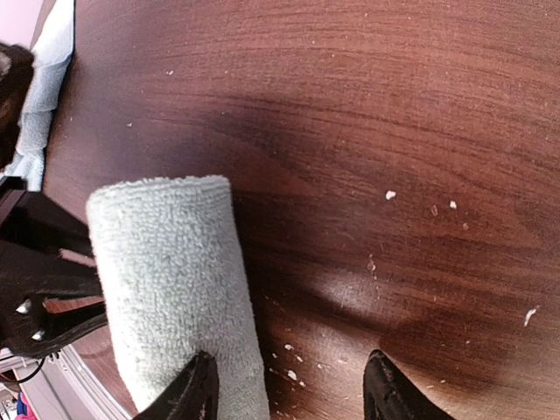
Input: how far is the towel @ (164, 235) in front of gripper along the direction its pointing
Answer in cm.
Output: about 0.8 cm
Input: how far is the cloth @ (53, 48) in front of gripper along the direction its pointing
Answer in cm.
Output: about 25.6 cm
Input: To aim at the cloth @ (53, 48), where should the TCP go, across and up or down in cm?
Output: left 29.6 cm and up 16.9 cm
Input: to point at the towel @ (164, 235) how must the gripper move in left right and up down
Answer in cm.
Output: left 3.6 cm and up 4.7 cm
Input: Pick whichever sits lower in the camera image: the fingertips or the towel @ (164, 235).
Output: the fingertips
